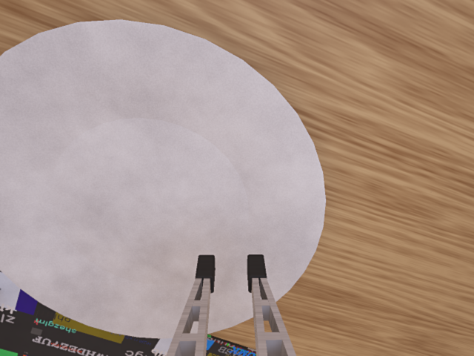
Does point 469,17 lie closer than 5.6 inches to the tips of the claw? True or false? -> False.
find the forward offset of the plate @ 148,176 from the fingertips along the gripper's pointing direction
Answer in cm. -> 7.0 centimetres.
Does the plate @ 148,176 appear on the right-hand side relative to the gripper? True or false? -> False.
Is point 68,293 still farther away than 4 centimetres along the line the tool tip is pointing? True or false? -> True.
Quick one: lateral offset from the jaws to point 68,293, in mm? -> 139 millimetres to the left.
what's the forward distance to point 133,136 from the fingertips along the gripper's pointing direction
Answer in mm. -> 71 millimetres.
